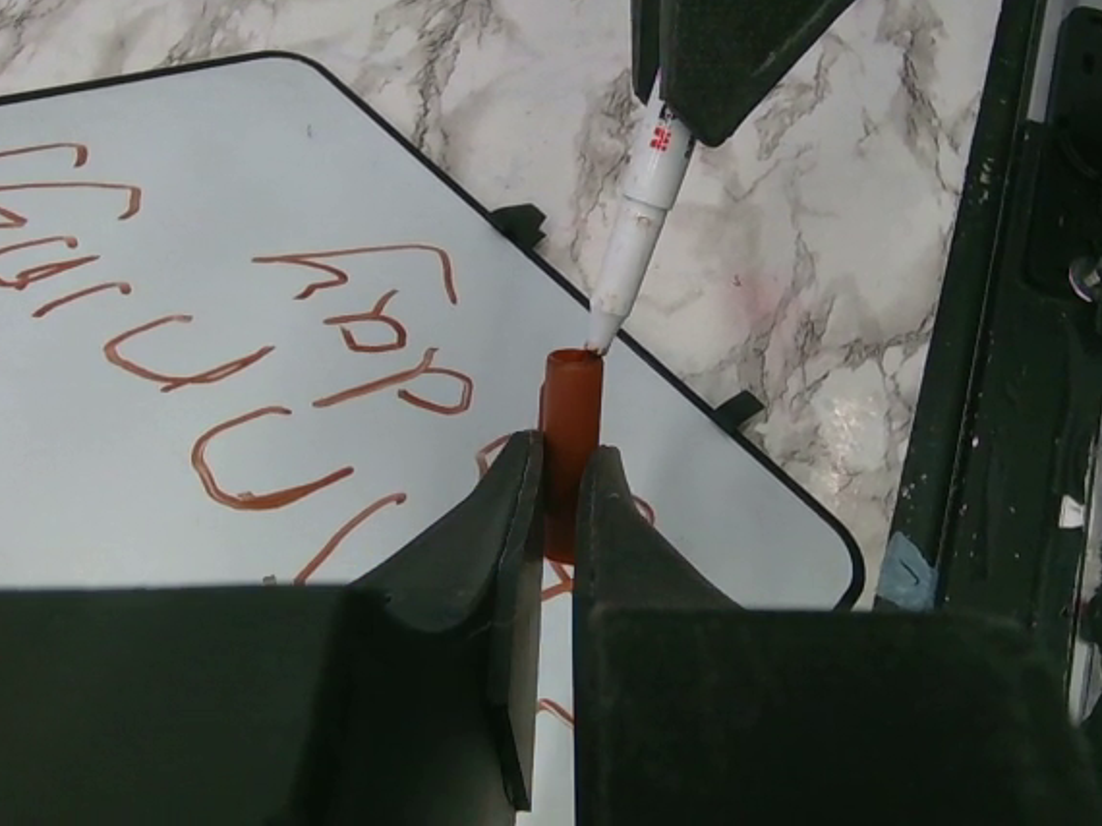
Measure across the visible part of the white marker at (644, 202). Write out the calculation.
Physical size ≈ 4.3 cm
Opposite edges: (595, 349), (674, 114)
Apparent size = √((674 − 595)² + (349 − 114)²) = 248 px
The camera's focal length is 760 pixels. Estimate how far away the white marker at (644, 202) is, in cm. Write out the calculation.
Depth = focal length × physical size / apparent size = 760 × 4.3 / 248 = 13.2 cm
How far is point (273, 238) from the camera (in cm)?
33.7
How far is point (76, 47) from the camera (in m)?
0.47
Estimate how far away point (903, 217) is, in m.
0.43
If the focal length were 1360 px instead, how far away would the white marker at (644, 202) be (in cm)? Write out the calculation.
Depth = focal length × physical size / apparent size = 1360 × 4.3 / 248 = 23.6 cm
